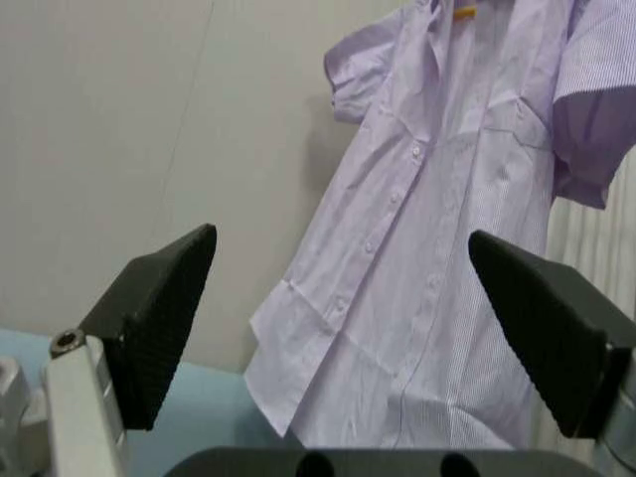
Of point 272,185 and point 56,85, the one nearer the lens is point 56,85.
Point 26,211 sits 0.433 meters from the camera.
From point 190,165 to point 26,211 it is 0.224 meters.
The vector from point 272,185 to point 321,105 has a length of 0.178 meters.
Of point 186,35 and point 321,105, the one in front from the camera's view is point 186,35.
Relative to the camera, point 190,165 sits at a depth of 0.556 meters.
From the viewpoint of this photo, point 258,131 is 0.622 meters away.
